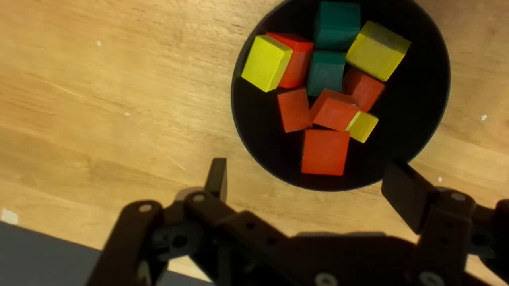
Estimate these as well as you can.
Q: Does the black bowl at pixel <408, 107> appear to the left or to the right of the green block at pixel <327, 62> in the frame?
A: right
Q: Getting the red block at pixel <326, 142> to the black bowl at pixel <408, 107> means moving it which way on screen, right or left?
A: right
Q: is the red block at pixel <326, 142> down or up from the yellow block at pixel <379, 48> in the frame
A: down
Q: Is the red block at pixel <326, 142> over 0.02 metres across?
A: Yes.
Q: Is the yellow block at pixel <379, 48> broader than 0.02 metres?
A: Yes.
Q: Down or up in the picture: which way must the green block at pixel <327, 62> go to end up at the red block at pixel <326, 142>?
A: down
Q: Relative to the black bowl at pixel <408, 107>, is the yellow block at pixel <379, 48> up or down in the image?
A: up
